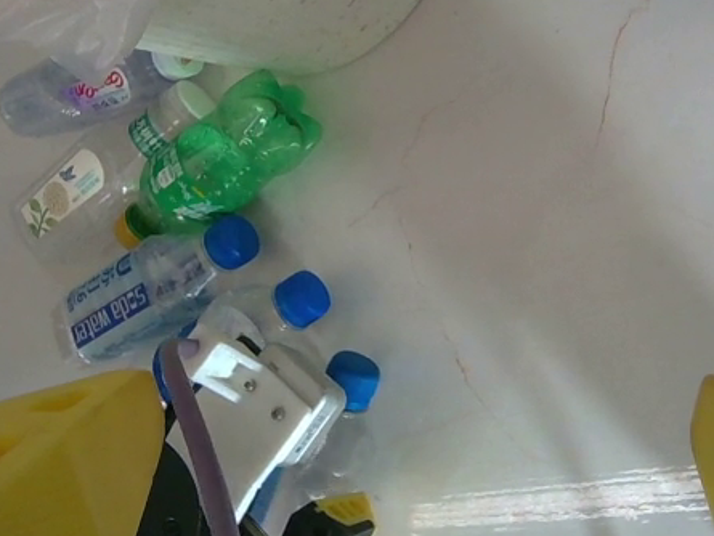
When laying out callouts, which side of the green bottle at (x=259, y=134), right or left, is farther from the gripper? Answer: left
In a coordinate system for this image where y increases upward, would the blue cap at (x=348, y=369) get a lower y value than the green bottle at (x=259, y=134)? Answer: yes
